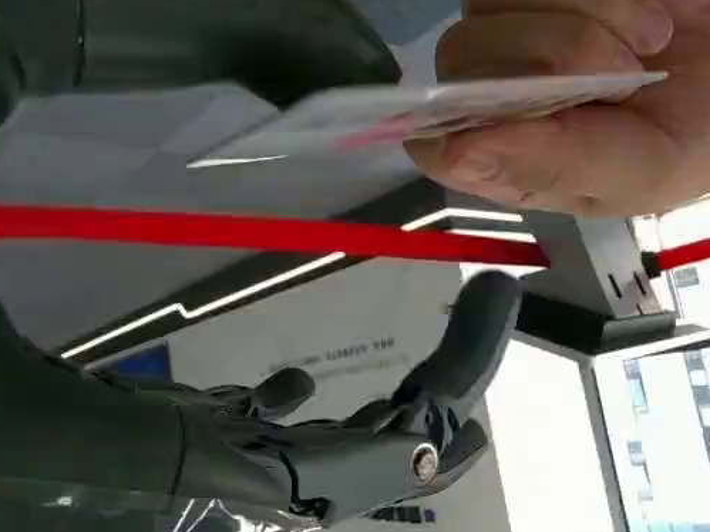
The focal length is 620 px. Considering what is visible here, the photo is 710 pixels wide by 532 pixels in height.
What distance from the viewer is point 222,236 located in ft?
2.418

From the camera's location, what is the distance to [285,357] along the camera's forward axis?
362.4 centimetres

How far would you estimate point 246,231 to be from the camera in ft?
2.492

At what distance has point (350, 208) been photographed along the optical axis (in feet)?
11.763

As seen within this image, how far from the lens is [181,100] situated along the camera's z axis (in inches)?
84.77

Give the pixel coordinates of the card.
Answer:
(431, 111)

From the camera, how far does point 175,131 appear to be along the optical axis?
2360 mm

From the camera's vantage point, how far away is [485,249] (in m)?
1.056
